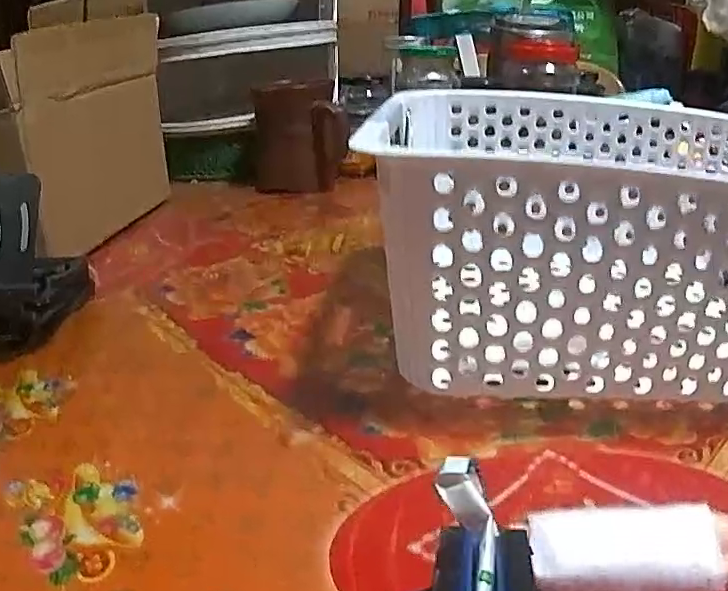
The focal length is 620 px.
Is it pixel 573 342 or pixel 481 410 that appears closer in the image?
pixel 573 342

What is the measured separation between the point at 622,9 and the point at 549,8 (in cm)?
24.2

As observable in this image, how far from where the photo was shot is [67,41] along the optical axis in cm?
43.8

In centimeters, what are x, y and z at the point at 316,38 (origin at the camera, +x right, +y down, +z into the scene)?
(-6.5, -30.2, 68.2)

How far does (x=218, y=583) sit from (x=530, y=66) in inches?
25.92

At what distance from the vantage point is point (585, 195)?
8.42 inches

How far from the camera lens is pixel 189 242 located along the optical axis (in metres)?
0.516

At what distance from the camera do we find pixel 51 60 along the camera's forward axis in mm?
424

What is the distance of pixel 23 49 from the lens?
39.0 cm

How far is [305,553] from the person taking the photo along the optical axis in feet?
0.695

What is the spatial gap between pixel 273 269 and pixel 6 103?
0.252m

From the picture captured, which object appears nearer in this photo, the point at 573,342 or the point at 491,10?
the point at 573,342

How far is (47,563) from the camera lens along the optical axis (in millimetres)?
209

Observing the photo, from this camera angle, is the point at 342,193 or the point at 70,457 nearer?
the point at 70,457

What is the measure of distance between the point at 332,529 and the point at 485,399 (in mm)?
107

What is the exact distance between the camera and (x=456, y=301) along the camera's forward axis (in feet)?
0.817

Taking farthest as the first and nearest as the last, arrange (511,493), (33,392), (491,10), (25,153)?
(491,10) → (25,153) → (33,392) → (511,493)

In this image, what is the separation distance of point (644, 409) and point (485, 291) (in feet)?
0.354

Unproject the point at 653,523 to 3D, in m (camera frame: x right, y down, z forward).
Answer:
(0.092, 0.072, 0.171)

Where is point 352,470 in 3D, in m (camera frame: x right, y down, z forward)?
(-0.006, 0.073, 0.251)

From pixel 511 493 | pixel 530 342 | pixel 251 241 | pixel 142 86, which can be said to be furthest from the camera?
pixel 142 86

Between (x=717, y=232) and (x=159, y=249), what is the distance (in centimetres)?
43.0

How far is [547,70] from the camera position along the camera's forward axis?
68.0 cm
